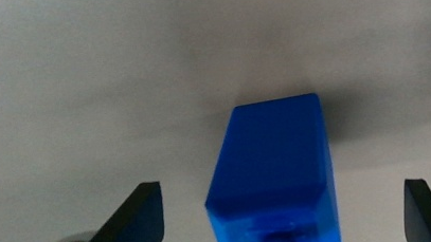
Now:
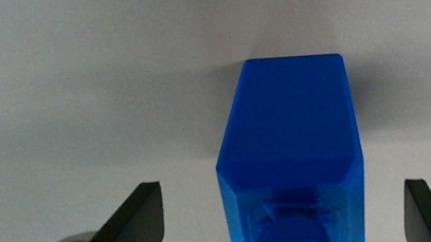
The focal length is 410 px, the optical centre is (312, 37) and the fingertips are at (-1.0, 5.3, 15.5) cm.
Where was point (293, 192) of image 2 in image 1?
[272, 220]
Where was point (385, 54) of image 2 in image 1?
[356, 87]
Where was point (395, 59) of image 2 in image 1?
[365, 92]
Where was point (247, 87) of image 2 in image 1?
[233, 131]
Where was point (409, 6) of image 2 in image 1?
[369, 45]
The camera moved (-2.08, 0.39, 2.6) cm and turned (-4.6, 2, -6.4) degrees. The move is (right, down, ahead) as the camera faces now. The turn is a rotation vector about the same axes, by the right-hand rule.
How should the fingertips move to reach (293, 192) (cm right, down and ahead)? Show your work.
In image 1: (272, 220)
Lens distortion: small
Without the rotation = (272, 220) rotated by (4.6, -2, 6.4) degrees = (241, 176)
Shift in x = 241 - 293 = -52 px
Pixels from centre = 241 - 312 = -71 px
Depth = (focal length * move right - pixels from centre * move ahead) / shift = (410 * (-2.08) - (-71) * 2.6) / (-52) = (-852.8 - (-184.6)) / (-52) = -668.2 / (-52) = 12.9 cm
Right of the camera = (x - centre x) * depth / focal length = (293 - 312) * 12.9 / 410 = -0.6 cm
Down from the camera = (y - centre y) * depth / focal length = (192 - 37) * 12.9 / 410 = 4.9 cm
Offset = (right, down, depth) - fingertips = (-0.6, 4.9, 12.9) - (-1.0, 5.3, 15.5) = (0.4, -0.4, -2.6) cm
Would closing now pinch that exact spot? maybe
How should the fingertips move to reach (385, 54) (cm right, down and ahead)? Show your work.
In image 1: (356, 87)
Lens distortion: small
Without the rotation = (356, 87) rotated by (4.6, -2, 6.4) degrees = (337, 58)
Shift in x = 337 - 385 = -48 px
Pixels from centre = 337 - 312 = 25 px
Depth = (focal length * move right - pixels from centre * move ahead) / shift = (410 * (-2.08) - 25 * 2.6) / (-48) = (-852.8 - 65) / (-48) = -917.8 / (-48) = 19.1 cm
Right of the camera = (x - centre x) * depth / focal length = (385 - 312) * 19.1 / 410 = 3.4 cm
Down from the camera = (y - centre y) * depth / focal length = (54 - 37) * 19.1 / 410 = 0.8 cm
Offset = (right, down, depth) - fingertips = (3.4, 0.8, 19.1) - (-1.0, 5.3, 15.5) = (4.4, -4.5, 3.6) cm
Would closing now pinch that exact spot? no
